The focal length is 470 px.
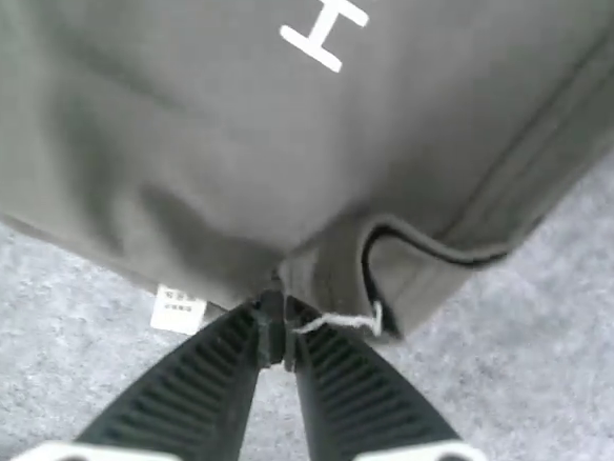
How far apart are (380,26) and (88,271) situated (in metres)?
0.148

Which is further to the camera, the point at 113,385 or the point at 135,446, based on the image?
the point at 113,385

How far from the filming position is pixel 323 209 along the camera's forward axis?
0.543 feet

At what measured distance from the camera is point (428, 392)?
0.221 m

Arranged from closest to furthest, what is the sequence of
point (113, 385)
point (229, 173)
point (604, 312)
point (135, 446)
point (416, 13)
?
point (135, 446) < point (416, 13) < point (229, 173) < point (604, 312) < point (113, 385)

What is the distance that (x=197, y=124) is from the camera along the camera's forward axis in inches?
6.11

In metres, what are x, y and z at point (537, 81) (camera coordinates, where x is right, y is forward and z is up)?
(0.072, 0.147, 0.046)

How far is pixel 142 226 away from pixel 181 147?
0.033 metres

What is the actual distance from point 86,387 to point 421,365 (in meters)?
0.162

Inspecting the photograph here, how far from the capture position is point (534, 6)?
0.137 m

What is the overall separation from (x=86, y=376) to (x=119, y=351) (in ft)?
0.088

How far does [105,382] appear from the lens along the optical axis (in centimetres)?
23.3

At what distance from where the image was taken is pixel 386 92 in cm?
14.7

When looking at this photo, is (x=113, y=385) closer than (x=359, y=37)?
No

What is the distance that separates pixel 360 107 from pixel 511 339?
122 mm

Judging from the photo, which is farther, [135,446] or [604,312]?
[604,312]

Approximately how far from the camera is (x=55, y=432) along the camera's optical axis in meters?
0.256

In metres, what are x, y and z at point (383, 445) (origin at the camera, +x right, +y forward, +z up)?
(0.013, 0.082, -0.037)

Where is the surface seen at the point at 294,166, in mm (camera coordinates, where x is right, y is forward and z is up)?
(-4, 159, 21)

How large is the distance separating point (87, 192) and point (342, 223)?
0.089 meters

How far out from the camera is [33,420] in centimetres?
25.2

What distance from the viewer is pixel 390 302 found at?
17.2 centimetres

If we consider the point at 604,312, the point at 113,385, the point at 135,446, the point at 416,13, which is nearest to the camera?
the point at 135,446
